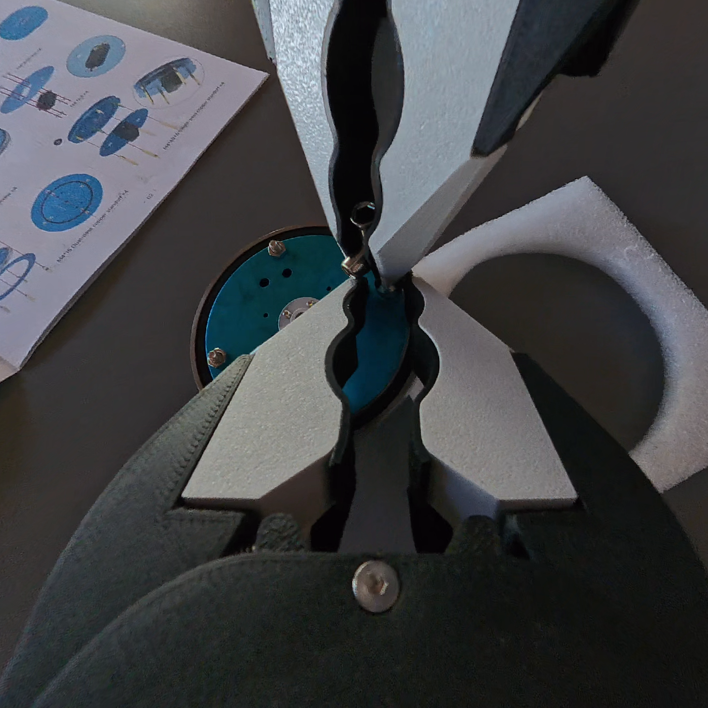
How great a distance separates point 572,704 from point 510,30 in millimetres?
91

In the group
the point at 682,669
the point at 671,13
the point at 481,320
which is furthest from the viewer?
the point at 671,13

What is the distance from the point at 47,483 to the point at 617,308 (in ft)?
0.833

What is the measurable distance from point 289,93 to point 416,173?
4.3 centimetres

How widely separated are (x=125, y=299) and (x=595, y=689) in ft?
0.719

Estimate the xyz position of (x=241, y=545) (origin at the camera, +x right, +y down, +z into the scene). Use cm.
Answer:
(-1.7, 2.9, 6.6)

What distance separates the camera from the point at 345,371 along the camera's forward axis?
108mm

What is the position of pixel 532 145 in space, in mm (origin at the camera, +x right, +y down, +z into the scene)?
(94, -110, 186)

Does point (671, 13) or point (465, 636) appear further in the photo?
point (671, 13)

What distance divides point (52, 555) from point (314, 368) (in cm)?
15.4

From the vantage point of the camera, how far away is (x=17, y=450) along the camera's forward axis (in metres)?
0.189

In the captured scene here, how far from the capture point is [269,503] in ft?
0.225

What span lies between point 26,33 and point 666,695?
44.1 cm

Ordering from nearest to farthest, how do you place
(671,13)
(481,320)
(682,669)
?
(682,669) < (481,320) < (671,13)

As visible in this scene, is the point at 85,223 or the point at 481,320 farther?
the point at 85,223

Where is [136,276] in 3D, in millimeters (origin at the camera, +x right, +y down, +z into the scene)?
(-109, -41, 205)

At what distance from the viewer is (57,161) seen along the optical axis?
0.235 m

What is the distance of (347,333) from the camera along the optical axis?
0.104 metres

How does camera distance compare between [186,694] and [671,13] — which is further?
[671,13]

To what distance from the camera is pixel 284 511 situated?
7.0 cm

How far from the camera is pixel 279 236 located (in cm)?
16.9

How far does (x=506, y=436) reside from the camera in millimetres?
74

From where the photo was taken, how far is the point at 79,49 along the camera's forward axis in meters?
0.262
